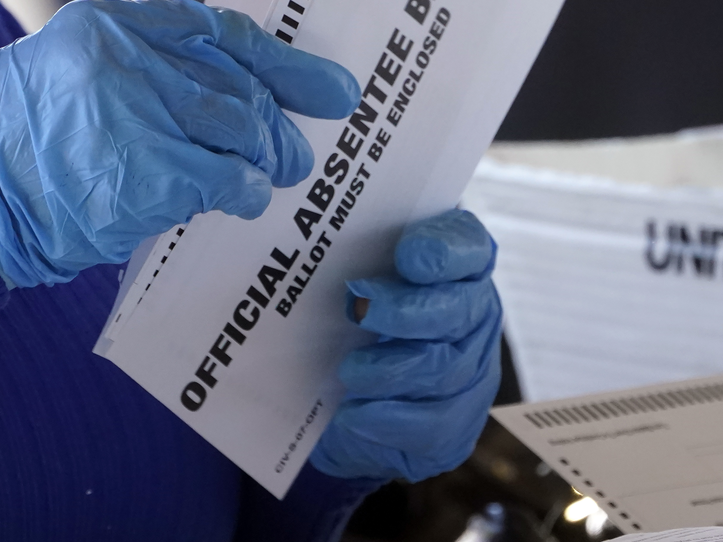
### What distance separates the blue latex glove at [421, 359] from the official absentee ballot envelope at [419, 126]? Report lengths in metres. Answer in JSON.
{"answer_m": 0.089}

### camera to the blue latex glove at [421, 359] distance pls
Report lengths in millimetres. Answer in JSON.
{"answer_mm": 575}

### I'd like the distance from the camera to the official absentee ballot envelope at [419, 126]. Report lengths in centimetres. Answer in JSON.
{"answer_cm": 54.5}

